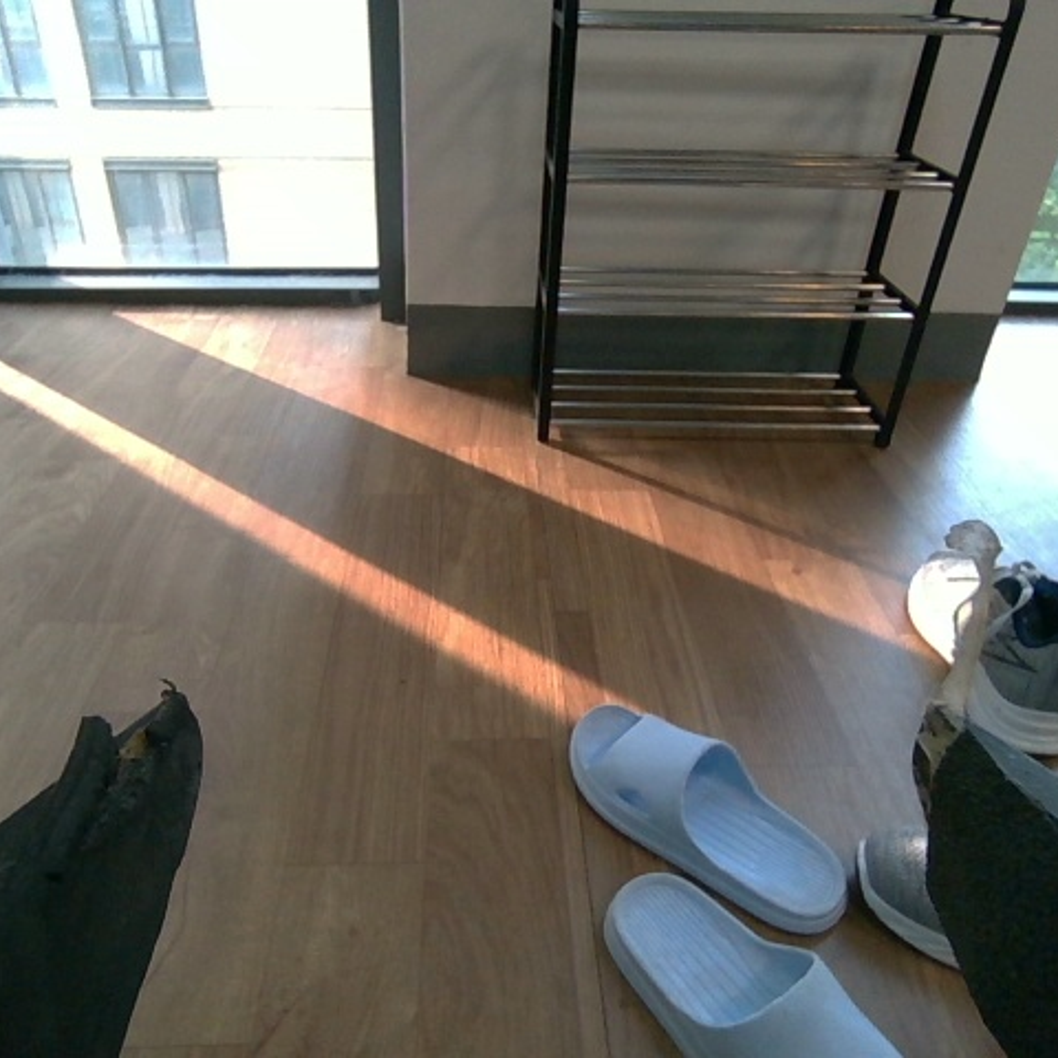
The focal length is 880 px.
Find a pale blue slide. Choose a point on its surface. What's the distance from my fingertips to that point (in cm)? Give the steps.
Where the fingertips would meet: pixel (547, 725), depth ≈ 10.2 cm
Pale blue slide: pixel (675, 787), depth ≈ 66.6 cm
Ahead = object depth − fingertip depth = 66.6 − 10.2 = 56.4 cm
Right of the fingertips ≈ 14.7 cm
Down from the fingertips ≈ 16.6 cm
Distance = √(ahead² + right² + down²) = √(56.4² + 14.7² + 16.6²) = 60.6 cm
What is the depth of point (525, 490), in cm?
110.0
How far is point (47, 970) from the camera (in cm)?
7.1
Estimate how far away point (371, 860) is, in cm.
66.4
